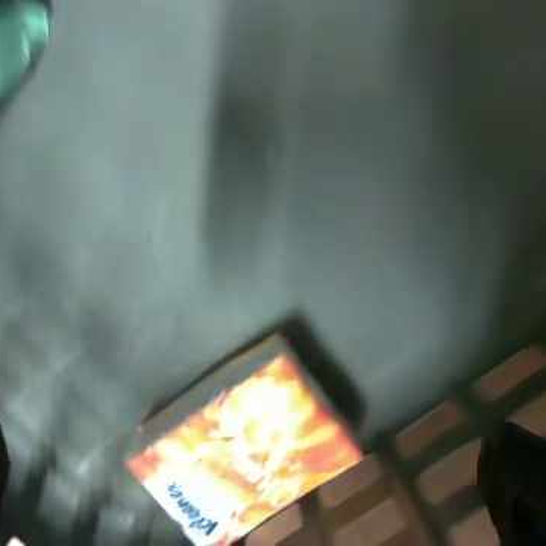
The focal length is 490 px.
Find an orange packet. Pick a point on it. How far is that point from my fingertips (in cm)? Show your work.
Where the fingertips would meet: at (237, 448), depth ≈ 9.5 cm
Orange packet: at (246, 440), depth ≈ 19.4 cm
Forward = object depth - fingertip depth = 19.4 - 9.5 = 9.9 cm
Right of the fingertips ≈ 0.3 cm
Down from the fingertips ≈ 3.2 cm
Distance = √(forward² + right² + down²) = √(9.9² + 0.3² + 3.2²) = 10.4 cm
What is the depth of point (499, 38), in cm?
17.4
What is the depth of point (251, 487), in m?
0.197
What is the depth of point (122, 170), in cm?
18.9
